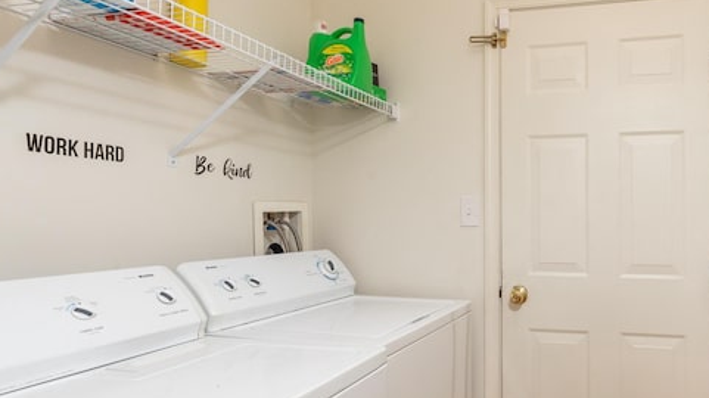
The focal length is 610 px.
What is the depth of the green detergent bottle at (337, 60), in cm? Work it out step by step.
Opposite edges: (360, 17), (360, 89)
Real size: about 26.3 cm
Size in pixels = 89 - 17 = 72 px
Depth = focal length * real size / size in pixels = 610 * 26.3 / 72 = 222.8 cm
